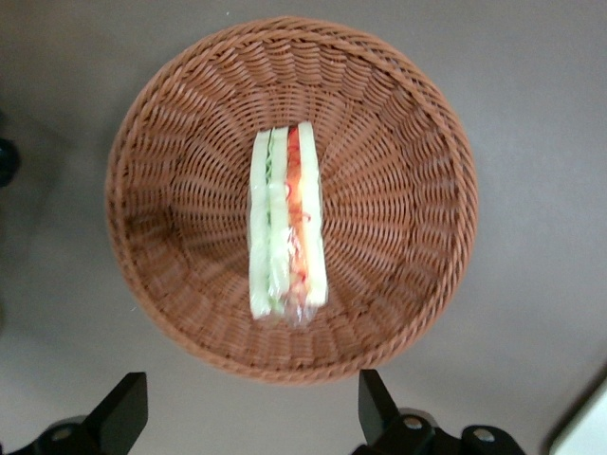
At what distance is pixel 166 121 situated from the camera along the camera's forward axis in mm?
291

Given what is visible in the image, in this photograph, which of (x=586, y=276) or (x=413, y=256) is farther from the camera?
(x=586, y=276)

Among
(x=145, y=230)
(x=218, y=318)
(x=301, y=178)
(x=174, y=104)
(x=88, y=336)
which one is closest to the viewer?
(x=301, y=178)

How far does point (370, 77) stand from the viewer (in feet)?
0.91

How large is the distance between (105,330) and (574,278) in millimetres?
472

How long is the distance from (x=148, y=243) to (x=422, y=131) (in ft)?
0.80

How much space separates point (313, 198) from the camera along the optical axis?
251 millimetres

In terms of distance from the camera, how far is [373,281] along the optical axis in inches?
13.51

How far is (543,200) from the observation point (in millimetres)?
337

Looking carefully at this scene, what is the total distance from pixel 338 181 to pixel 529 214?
0.18m

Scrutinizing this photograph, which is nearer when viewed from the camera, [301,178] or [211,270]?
[301,178]

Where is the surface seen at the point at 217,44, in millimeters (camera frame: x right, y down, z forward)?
(-64, -136, 264)

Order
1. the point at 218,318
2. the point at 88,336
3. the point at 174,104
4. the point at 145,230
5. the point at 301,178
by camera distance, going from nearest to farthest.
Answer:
the point at 301,178 → the point at 174,104 → the point at 145,230 → the point at 218,318 → the point at 88,336

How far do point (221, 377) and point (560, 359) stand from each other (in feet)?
1.15

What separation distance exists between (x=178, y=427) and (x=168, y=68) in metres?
0.37

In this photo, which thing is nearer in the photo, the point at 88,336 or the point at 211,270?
the point at 211,270

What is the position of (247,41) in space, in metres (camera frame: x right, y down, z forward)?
(-0.042, -0.137, 0.263)

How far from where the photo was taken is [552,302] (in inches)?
14.19

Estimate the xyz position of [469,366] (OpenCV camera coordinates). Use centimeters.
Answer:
(16.9, 13.9, 37.9)

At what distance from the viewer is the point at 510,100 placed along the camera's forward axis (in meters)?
0.32

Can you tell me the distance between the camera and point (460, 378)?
15.08 inches

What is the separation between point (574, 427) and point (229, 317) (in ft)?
1.24

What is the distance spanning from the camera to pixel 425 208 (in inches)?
12.47
